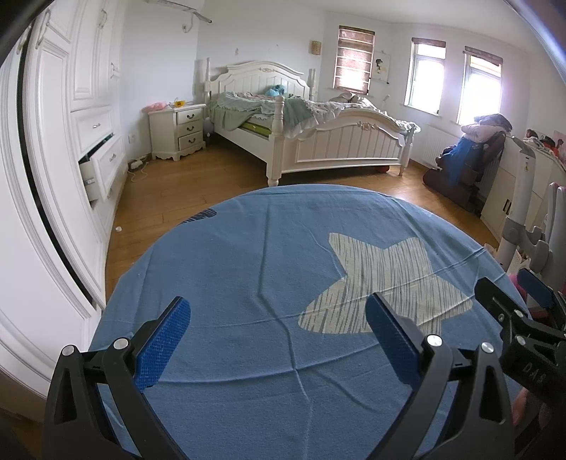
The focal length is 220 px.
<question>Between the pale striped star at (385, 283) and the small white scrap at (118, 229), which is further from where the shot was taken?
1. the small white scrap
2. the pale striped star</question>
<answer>1</answer>
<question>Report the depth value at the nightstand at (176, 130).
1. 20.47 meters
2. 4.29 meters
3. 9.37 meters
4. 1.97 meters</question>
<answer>4</answer>
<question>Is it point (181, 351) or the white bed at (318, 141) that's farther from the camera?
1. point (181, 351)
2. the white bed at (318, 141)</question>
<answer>2</answer>
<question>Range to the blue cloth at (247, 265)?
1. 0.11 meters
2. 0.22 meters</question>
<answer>2</answer>
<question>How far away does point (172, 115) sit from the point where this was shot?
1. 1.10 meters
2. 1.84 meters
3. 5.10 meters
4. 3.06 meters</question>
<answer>2</answer>
